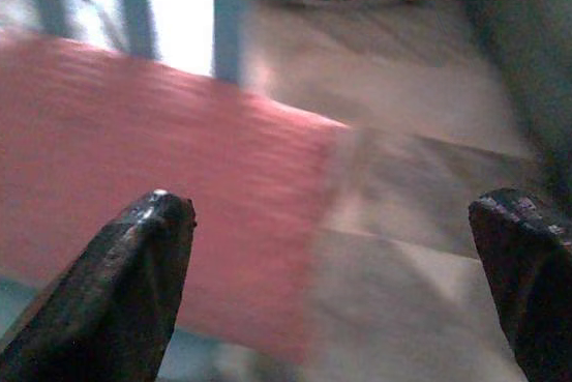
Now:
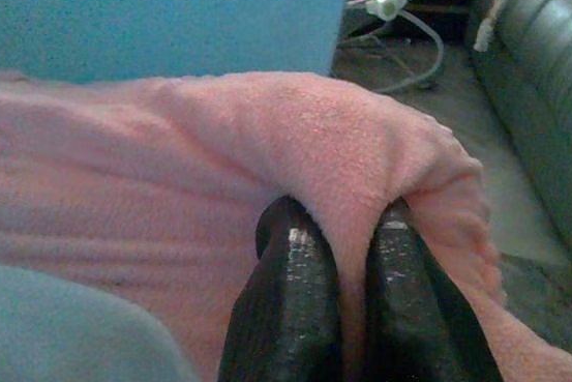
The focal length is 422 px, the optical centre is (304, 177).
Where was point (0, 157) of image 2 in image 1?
out of view
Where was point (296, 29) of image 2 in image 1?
out of view
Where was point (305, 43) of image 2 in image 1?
out of view
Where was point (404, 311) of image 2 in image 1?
on the gripper
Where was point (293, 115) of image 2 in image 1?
moved
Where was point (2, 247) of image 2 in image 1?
out of view
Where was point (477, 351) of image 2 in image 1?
on the gripper
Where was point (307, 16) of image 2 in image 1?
out of view
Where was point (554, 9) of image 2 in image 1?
out of view
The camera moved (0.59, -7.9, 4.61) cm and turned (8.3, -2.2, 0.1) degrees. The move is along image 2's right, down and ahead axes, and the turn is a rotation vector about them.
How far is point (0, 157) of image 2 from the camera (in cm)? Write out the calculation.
In image 1: out of view, so can't triangulate
Depth ≈ 11.1 cm
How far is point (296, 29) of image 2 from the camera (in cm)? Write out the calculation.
In image 1: out of view, so can't triangulate
Depth ≈ 30.3 cm
